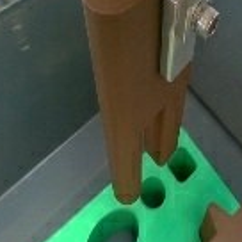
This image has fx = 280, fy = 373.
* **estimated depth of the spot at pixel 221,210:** 22 centimetres
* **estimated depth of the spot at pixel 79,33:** 33 centimetres
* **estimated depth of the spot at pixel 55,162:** 37 centimetres
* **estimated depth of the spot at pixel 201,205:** 28 centimetres
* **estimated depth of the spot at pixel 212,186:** 28 centimetres
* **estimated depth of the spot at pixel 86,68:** 36 centimetres
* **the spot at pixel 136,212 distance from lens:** 28 centimetres
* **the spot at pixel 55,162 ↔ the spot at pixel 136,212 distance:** 13 centimetres
